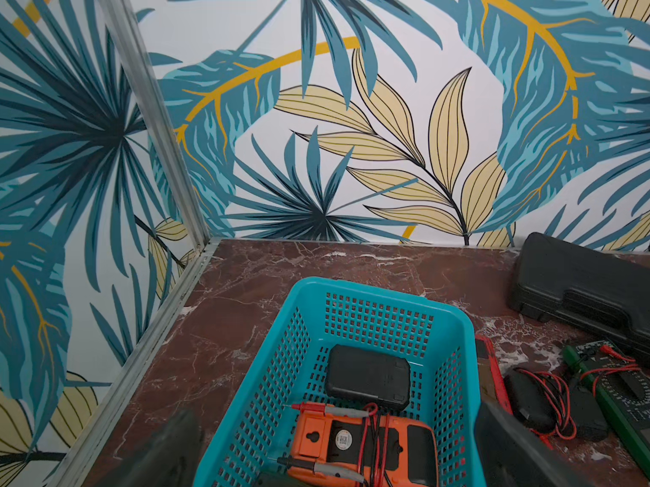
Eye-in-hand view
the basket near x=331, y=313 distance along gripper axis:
31.5 centimeters
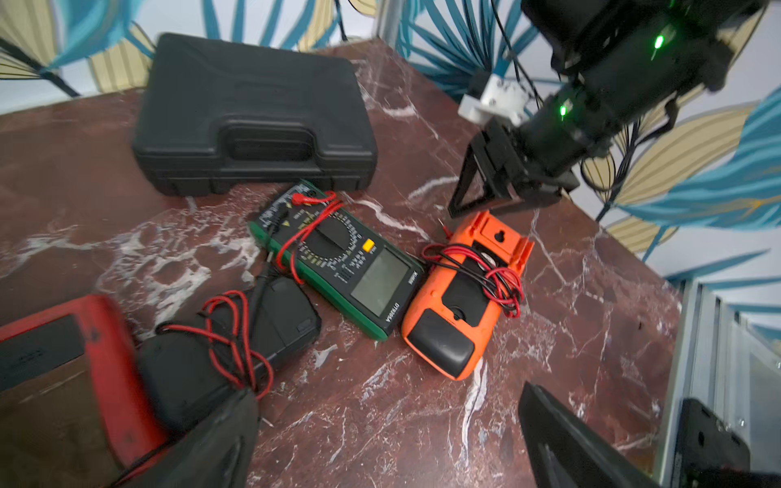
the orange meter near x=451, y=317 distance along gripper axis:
13.9 centimeters
